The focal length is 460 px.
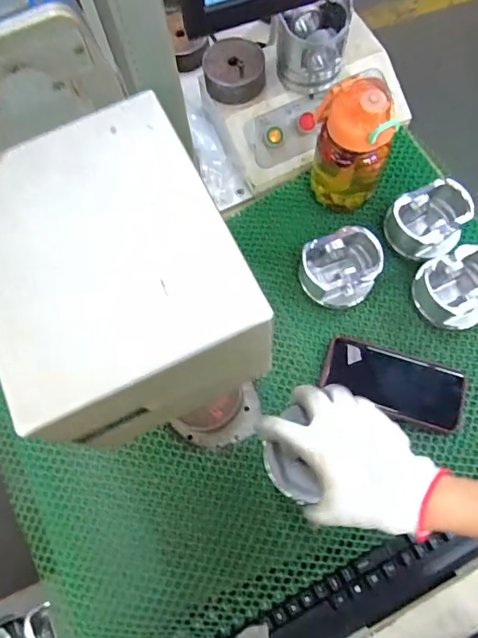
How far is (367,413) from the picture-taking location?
432mm

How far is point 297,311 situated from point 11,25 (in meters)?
0.437

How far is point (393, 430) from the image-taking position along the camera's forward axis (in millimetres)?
422

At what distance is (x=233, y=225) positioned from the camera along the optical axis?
65.3 centimetres

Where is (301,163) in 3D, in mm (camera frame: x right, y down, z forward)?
(89, -221, 655)

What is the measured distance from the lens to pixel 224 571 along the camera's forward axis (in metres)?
0.501

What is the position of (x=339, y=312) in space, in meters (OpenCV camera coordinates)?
(0.130, -0.009, 0.599)

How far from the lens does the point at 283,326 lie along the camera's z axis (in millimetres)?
587

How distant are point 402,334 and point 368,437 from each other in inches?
8.38

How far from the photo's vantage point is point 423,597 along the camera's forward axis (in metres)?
0.574

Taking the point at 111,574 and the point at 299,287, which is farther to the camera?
the point at 299,287

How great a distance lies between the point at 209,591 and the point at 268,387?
0.757 ft

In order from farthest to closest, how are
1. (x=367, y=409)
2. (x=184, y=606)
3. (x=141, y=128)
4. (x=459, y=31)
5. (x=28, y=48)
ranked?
(x=459, y=31), (x=184, y=606), (x=367, y=409), (x=28, y=48), (x=141, y=128)

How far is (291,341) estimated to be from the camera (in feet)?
1.903

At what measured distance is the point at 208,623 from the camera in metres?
0.508

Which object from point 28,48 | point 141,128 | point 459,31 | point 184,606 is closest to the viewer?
point 141,128

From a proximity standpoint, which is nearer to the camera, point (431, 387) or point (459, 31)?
point (431, 387)

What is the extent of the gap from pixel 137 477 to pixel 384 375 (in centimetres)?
31.4

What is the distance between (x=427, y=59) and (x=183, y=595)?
225.7 centimetres

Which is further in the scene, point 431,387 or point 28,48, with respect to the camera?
point 431,387

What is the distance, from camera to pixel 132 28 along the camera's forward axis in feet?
1.281

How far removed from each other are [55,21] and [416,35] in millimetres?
2165

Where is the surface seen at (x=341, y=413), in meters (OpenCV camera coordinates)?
(0.095, 0.088, 0.430)
